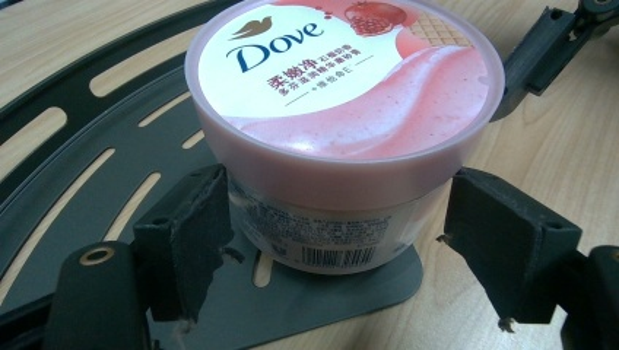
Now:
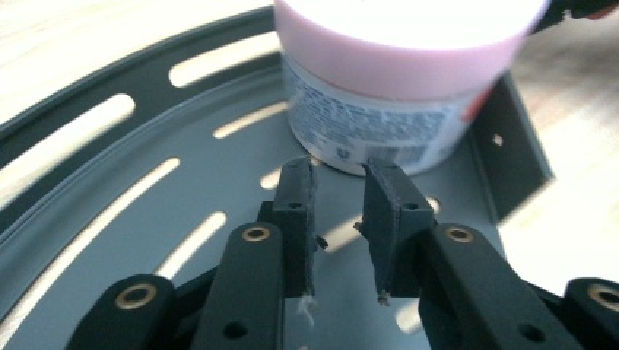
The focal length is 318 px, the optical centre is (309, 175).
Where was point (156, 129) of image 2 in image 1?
[91, 131]
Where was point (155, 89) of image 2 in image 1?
[81, 99]
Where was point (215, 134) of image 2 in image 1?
[140, 125]
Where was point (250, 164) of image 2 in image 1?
[172, 136]
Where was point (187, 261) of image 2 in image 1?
[136, 208]
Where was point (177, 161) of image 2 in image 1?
[113, 149]
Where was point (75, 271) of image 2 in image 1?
[48, 239]
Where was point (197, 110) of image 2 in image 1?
[122, 111]
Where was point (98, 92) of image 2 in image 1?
[35, 105]
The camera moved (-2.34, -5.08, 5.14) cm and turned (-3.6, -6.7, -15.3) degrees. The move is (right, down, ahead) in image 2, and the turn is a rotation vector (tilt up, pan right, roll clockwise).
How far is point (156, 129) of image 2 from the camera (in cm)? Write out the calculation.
Match in image 1: (91, 131)
Lens distortion: small
Without the rotation = (91, 131) rotated by (3.6, 6.7, 15.3) degrees = (159, 66)
Parallax in y = 66 − 129 = -63 px
Pixels from centre = 66 − 175 = -109 px
Depth = (focal length × move down − pixels from centre × move ahead) ÷ parallax = (318 × (-5.08) − (-109) × 5.14) ÷ (-63) = (-1615.44 − (-560.26)) ÷ (-63) = -1055.18 ÷ (-63) = 16.7 cm
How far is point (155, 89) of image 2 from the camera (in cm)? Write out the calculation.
Match in image 1: (81, 99)
Lens distortion: small
Without the rotation = (81, 99) rotated by (3.6, 6.7, 15.3) degrees = (157, 33)
Parallax in y = 33 − 89 = -56 px
Pixels from centre = 33 − 175 = -142 px
Depth = (focal length × move down − pixels from centre × move ahead) ÷ parallax = (318 × (-5.08) − (-142) × 5.14) ÷ (-56) = (-1615.44 − (-729.88)) ÷ (-56) = -885.56 ÷ (-56) = 15.8 cm
